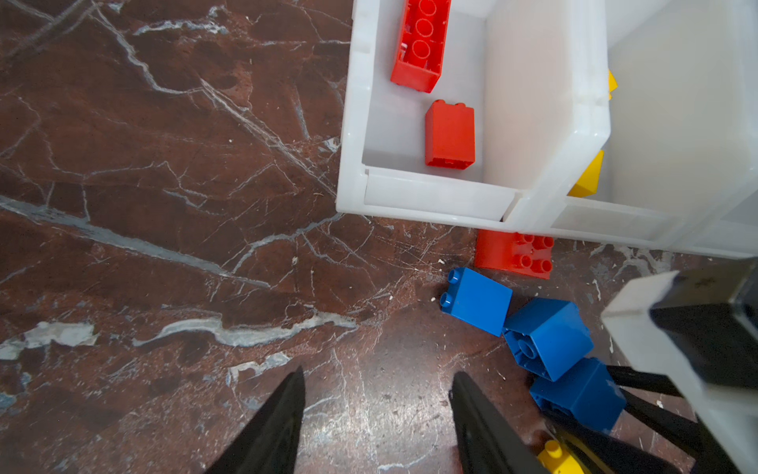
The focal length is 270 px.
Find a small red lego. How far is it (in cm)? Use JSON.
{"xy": [451, 140], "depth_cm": 18.6}
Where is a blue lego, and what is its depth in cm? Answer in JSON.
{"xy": [475, 300], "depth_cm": 18.0}
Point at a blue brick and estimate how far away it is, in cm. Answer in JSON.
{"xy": [585, 395], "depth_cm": 16.9}
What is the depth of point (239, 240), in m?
0.17
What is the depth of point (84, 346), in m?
0.15
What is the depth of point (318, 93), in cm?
19.0
